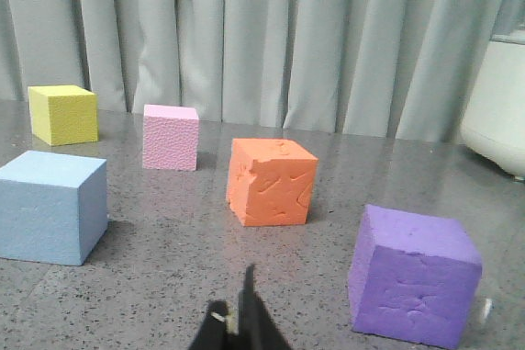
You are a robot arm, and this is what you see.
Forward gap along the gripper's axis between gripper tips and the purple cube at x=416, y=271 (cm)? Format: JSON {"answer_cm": 12.4}
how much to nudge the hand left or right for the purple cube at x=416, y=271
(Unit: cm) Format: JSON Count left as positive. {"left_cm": -9.9}
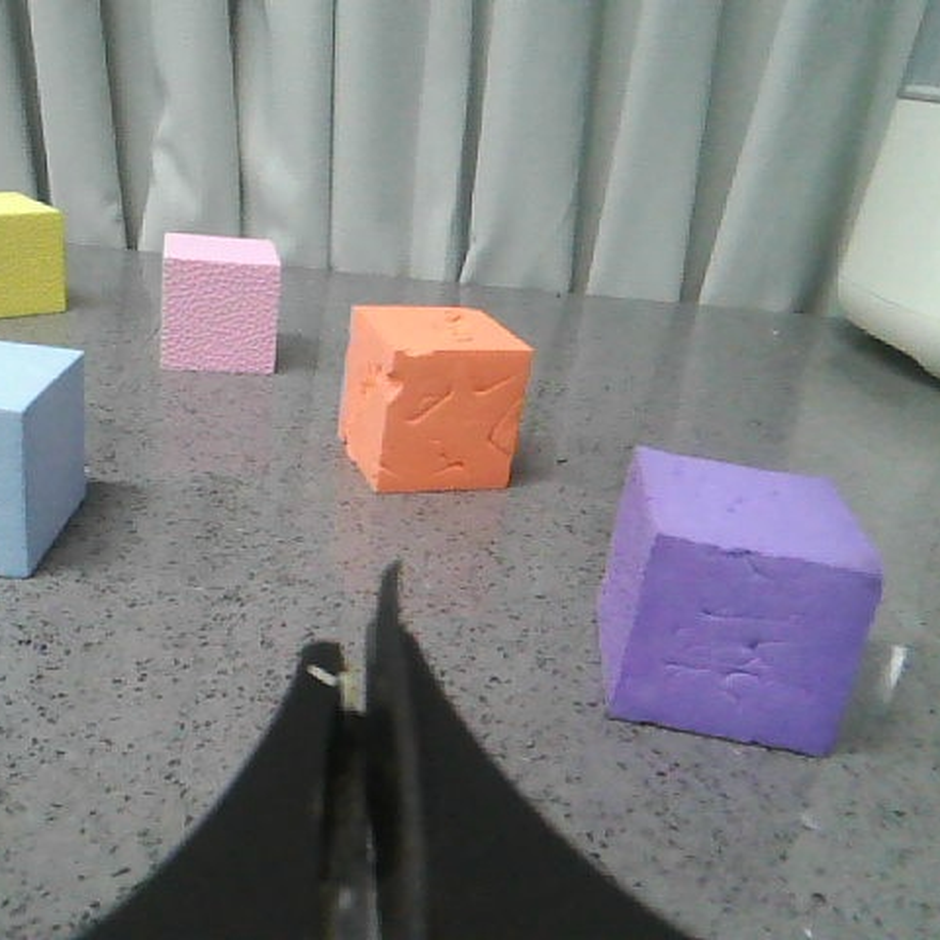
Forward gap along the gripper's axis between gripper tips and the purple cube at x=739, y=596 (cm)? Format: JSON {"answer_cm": 12.4}
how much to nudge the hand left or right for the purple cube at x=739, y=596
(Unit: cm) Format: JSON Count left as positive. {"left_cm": -9.8}
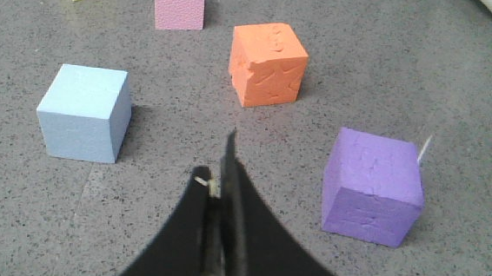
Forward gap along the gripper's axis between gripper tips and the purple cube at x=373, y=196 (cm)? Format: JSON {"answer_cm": 15.7}
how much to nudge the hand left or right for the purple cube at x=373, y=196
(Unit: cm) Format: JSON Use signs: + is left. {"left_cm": -10.9}
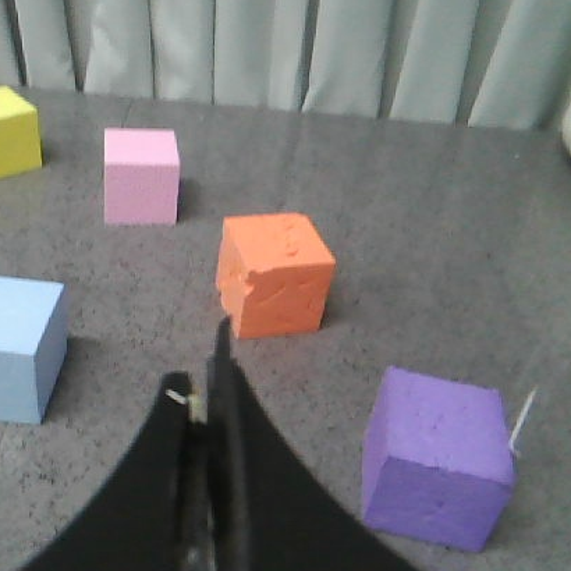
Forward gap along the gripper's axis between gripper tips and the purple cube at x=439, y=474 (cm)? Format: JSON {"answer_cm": 16.3}
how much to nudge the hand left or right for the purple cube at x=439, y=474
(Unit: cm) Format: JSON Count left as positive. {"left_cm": -11.0}
